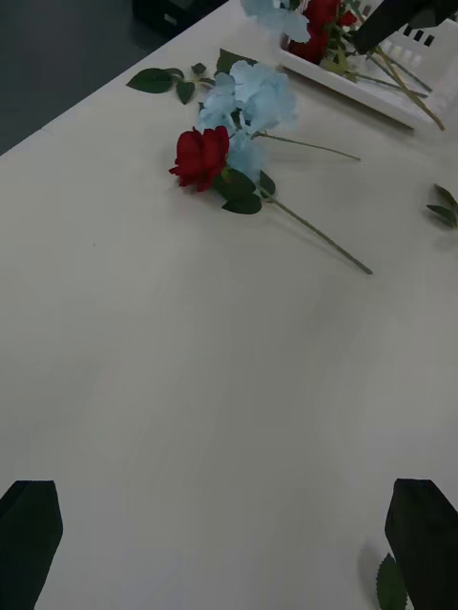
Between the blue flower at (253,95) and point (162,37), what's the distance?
2096 mm
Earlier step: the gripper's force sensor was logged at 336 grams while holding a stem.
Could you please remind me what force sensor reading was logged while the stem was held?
336 grams
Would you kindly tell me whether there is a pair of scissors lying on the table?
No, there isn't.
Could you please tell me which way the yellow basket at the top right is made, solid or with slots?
The basket is actually white, and it has slots in its side.
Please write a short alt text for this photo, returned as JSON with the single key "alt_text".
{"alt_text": "Artificial-looking red and blue flowers lying on a pale table beside a basket, seen between dark gripper fingers"}
